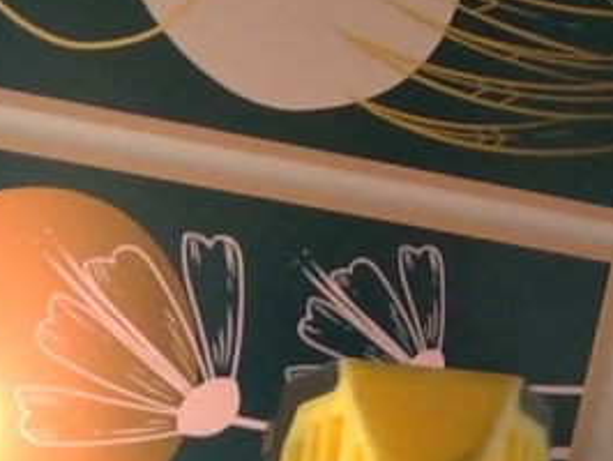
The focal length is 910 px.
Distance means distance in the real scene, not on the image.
Point (254,300) and point (77,266) are one hundred thirty-three millimetres apart.
Point (515,167) and point (134,360) are three hundred thirty-one millimetres apart.
Point (609,236) and point (91,257) are four hundred two millimetres apart.
Along the camera's viewing axis, point (254,300) is seven hundred seventeen millimetres out.
In this image, the depth of point (609,236) is roughly seven hundred nine millimetres.
The camera is separated from point (77,266) by seven hundred fifteen millimetres.
Point (91,257) sits seven hundred fourteen millimetres from the camera.
